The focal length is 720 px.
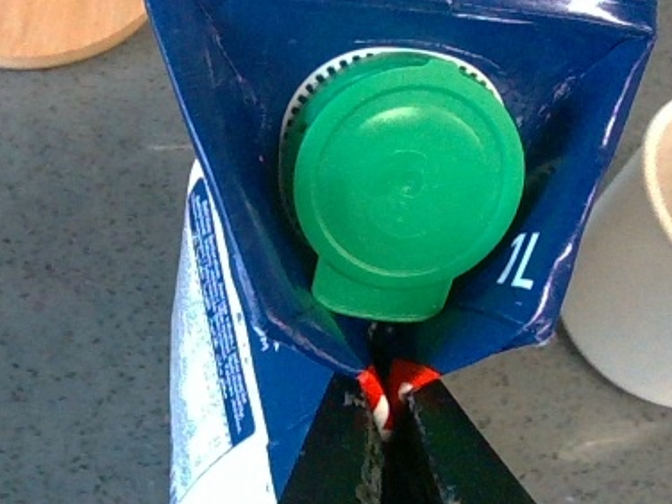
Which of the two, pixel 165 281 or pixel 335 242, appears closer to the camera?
pixel 335 242

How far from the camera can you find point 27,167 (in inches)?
11.46

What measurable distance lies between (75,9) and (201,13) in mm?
273

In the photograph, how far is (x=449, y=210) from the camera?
9.0cm

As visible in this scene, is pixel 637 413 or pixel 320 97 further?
pixel 637 413

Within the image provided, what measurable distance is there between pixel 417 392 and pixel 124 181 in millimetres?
237

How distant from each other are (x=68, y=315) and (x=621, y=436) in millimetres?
210

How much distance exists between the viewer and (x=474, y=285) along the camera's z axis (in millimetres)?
97

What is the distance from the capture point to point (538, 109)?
0.327 ft

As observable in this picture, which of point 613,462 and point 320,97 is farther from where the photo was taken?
point 613,462

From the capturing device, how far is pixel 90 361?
0.256 m

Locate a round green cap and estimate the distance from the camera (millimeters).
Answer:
(401,184), 88 millimeters

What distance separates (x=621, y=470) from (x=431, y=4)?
228mm

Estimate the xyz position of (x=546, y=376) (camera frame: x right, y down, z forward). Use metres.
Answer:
(0.080, 0.047, 0.281)

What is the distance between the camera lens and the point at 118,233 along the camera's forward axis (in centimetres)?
28.3

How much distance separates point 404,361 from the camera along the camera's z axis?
90 millimetres

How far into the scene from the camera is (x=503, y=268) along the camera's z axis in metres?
0.095

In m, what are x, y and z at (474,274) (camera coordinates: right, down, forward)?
(0.019, 0.003, 0.097)
